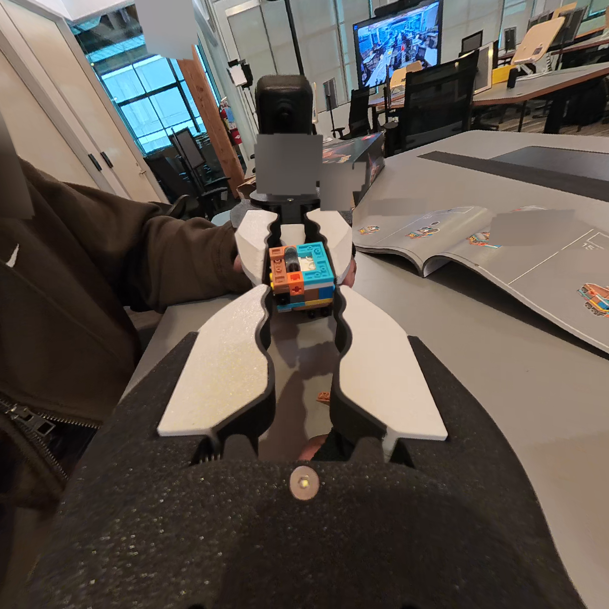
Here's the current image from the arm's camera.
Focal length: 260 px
distance from camera to the point at [106, 177]? Give it in metres. Round it. Leave out the unit.
=> 2.6
how far away is the point at [232, 135] from the camera in this shot
Give it in metres. Round it. Leave out the unit.
=> 2.6
Tell me how far into the scene the point at [418, 8] sits, measured from the camera. Give it in metres. Round it. Leave out the unit.
=> 4.4
Note to self: check how much farther the point at [151, 125] is from the camera than the point at [51, 38]. Give it in metres. Round it. Leave out the unit.
=> 2.3
